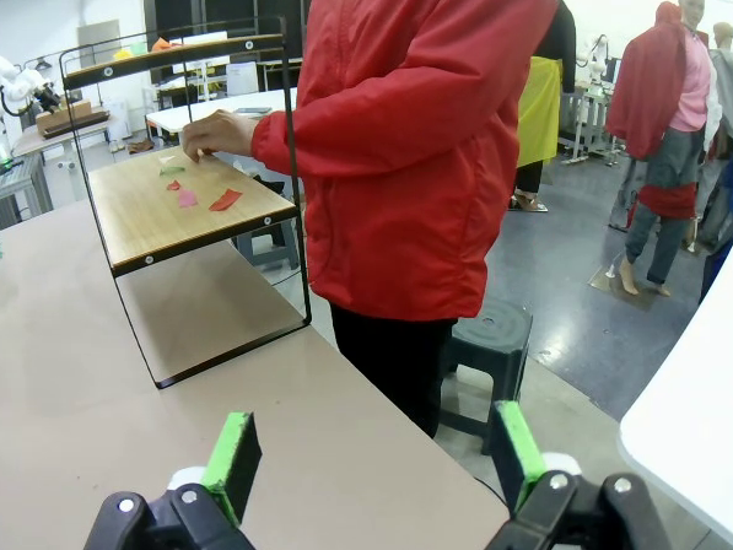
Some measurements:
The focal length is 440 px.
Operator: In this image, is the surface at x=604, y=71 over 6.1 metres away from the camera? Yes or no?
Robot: no
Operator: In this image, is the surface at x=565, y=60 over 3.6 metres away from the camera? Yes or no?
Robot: no
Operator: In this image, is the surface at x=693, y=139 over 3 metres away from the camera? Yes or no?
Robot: no
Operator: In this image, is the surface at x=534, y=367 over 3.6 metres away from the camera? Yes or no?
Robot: no
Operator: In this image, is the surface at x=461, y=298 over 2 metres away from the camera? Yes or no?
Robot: no
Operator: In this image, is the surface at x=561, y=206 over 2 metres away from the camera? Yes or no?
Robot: yes
